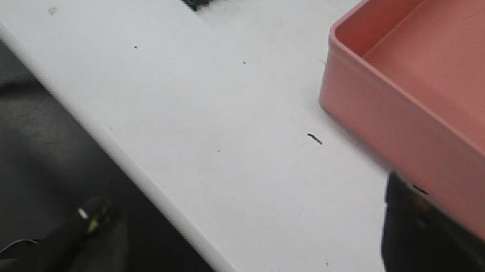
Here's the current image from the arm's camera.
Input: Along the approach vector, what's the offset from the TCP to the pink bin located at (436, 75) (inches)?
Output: 13.2
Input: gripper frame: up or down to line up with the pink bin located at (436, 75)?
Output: down
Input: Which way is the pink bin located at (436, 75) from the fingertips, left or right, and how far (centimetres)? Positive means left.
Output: -18.2
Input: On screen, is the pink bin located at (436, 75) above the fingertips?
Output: yes
